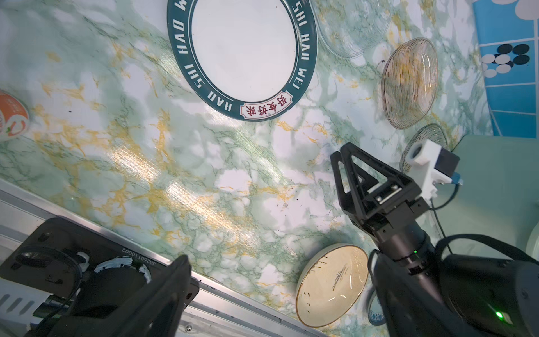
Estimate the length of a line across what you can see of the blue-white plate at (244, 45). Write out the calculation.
Physical span ≈ 18.3 cm
Opposite edges: (176, 60), (315, 60)
Span in pixels = 315 - 176 = 139 px
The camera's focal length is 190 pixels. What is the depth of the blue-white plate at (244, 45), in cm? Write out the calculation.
Depth = focal length * physical span / span in pixels = 190 * 18.3 / 139 = 25.0 cm
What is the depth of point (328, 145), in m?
0.33
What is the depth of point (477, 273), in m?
0.17
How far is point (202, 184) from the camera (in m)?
0.26
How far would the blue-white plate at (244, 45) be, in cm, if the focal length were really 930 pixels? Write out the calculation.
Depth = focal length * physical span / span in pixels = 930 * 18.3 / 139 = 122.4 cm
